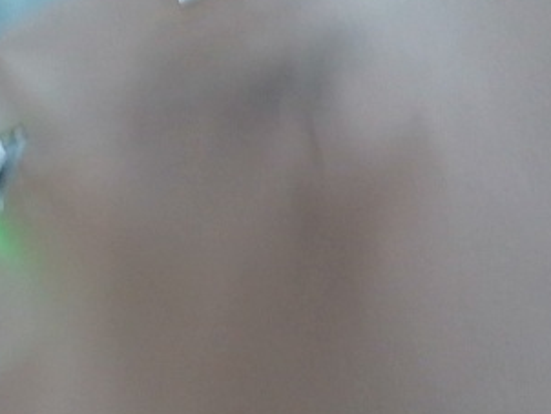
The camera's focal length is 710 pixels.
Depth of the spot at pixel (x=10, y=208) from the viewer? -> About 90.1 centimeters.
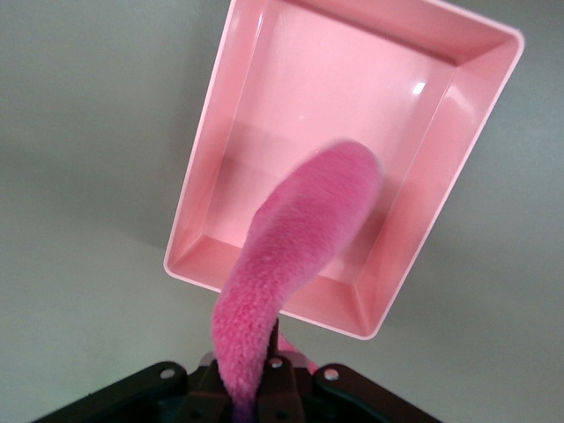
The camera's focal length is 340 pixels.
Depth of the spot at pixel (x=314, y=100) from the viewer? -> About 39.2 centimeters.
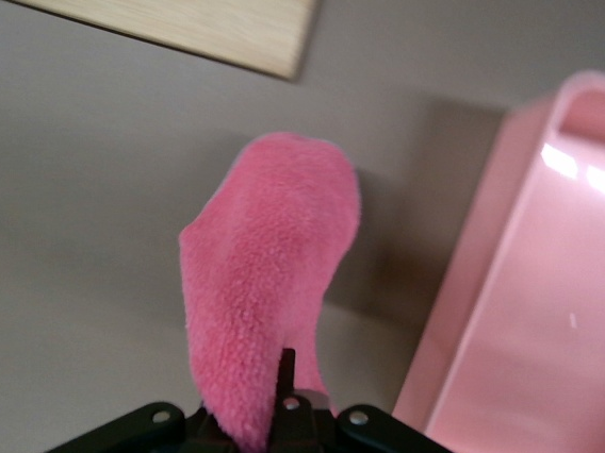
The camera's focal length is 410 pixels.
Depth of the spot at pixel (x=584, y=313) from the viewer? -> About 34.5 centimeters.
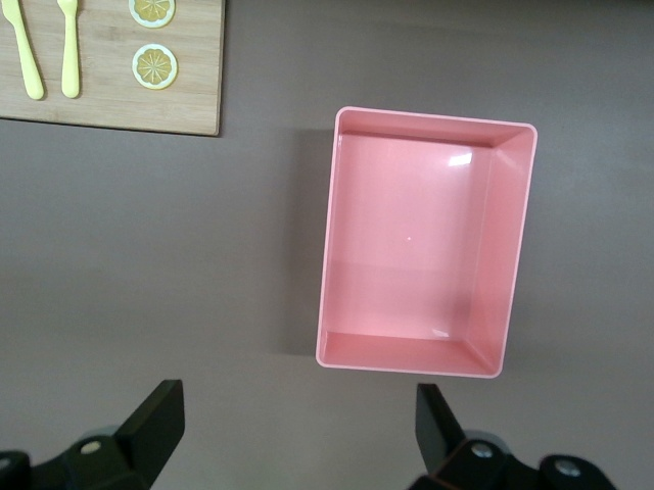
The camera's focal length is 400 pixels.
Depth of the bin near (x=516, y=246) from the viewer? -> About 49.3 centimeters.
